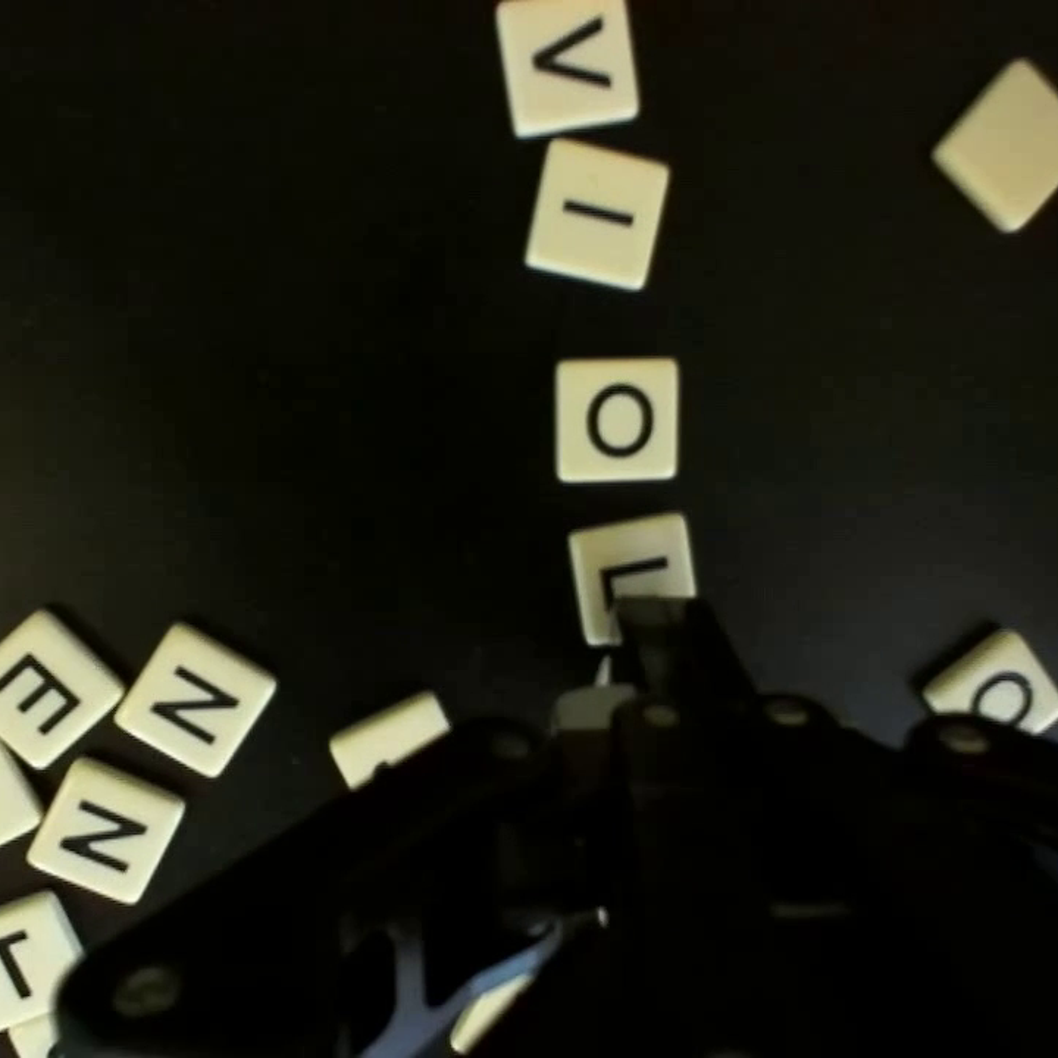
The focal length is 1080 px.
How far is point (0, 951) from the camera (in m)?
0.17
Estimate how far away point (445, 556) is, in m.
0.17
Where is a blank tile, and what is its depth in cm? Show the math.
Pixel: (1016, 146)
Edges: (971, 103), (1057, 188)
Size in pixels = sqrt((1057 - 971)^2 + (188 - 103)^2) = 121 px
True size: about 1.9 cm
Depth = focal length * true size / size in pixels = 1080 * 1.9 / 121 = 17.0 cm
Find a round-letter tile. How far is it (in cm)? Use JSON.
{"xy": [998, 682], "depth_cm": 18.1}
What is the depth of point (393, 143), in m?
0.16
